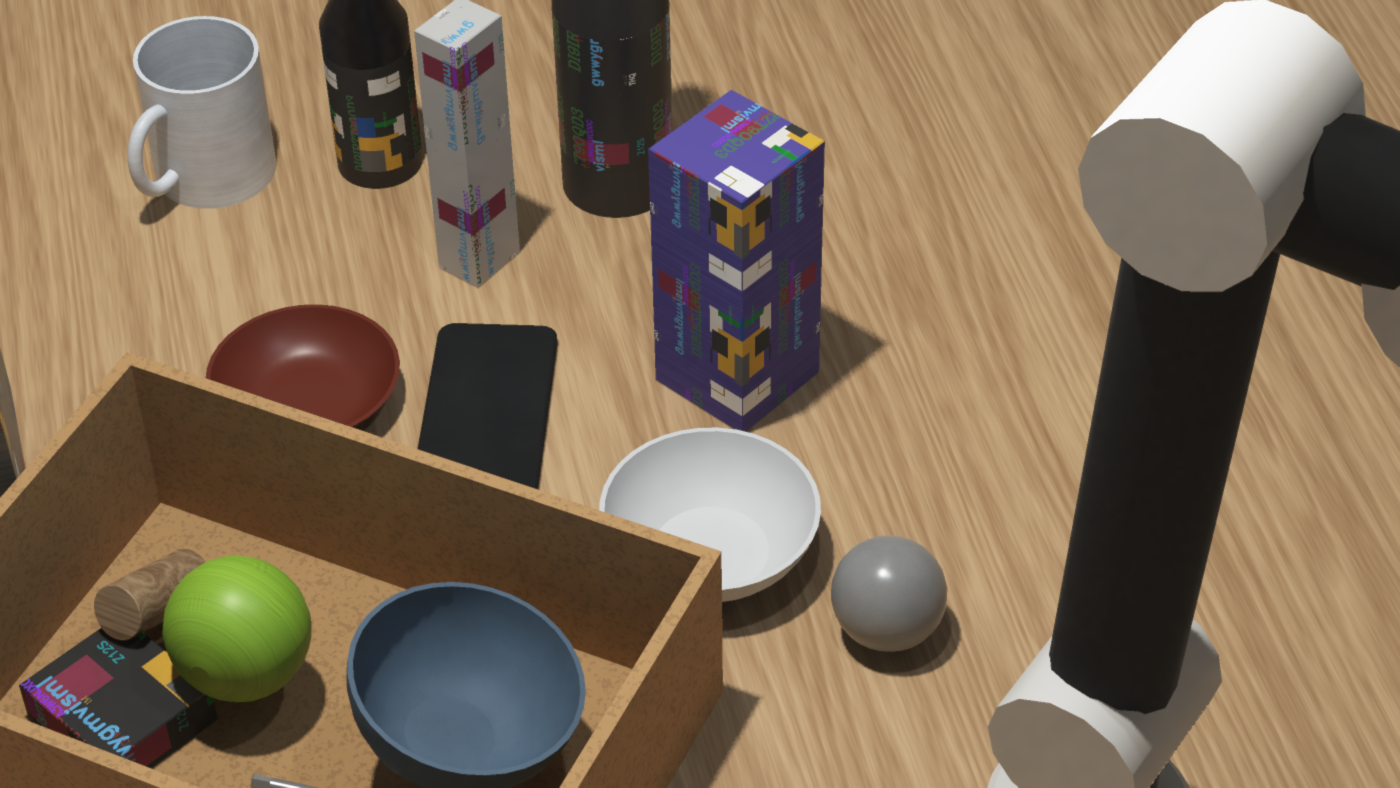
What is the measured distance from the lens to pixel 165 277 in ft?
6.08

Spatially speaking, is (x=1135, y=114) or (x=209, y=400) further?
(x=209, y=400)

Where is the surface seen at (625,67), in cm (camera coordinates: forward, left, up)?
(180.1, 4.8, 21.0)

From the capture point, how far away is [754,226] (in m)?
1.63

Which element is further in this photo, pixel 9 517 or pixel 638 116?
pixel 638 116

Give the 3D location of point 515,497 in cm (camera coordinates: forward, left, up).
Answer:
(154.8, 10.2, -5.7)

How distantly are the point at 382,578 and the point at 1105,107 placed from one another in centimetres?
64.4

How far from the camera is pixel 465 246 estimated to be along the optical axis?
182.2 centimetres

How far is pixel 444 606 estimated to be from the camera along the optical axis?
1543 millimetres

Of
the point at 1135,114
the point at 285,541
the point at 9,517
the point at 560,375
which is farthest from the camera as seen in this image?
the point at 560,375

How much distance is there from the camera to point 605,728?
4.690 feet

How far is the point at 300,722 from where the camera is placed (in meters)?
1.58

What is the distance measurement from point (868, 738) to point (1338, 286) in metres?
0.49

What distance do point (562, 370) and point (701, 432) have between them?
0.14m

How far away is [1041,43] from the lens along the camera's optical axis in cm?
201.9

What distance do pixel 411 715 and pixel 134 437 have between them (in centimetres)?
25.9

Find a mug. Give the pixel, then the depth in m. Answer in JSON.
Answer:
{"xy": [203, 126], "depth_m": 1.851}

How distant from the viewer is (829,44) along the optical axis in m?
2.02
